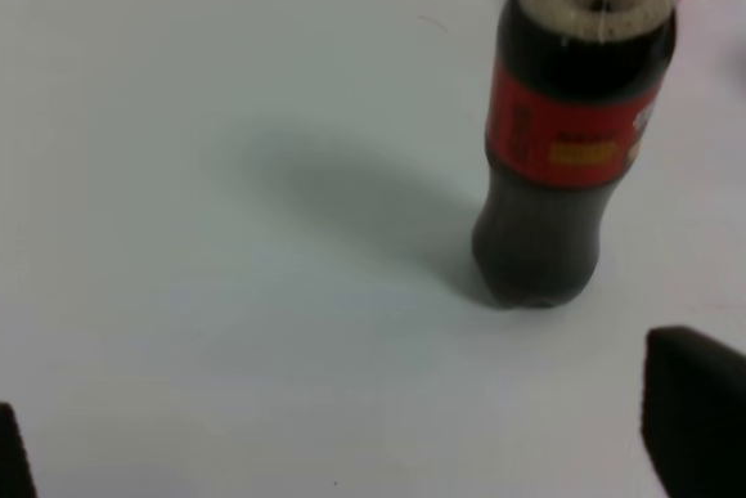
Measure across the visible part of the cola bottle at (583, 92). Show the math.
Physical span: about 5.7 cm
Edge pixels: (492, 81), (653, 101)
Span in pixels = sqrt((653 - 492)^2 + (101 - 81)^2) = 162 px
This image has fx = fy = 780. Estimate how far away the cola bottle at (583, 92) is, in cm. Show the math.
Distance from the camera = focal length * physical span / span in pixels = 780 * 5.7 / 162 = 27.4 cm
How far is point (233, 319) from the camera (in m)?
0.392
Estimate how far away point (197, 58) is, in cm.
52.8
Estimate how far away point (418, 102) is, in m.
0.489
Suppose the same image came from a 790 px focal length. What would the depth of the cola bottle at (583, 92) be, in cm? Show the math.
Distance from the camera = focal length * physical span / span in pixels = 790 * 5.7 / 162 = 27.8 cm
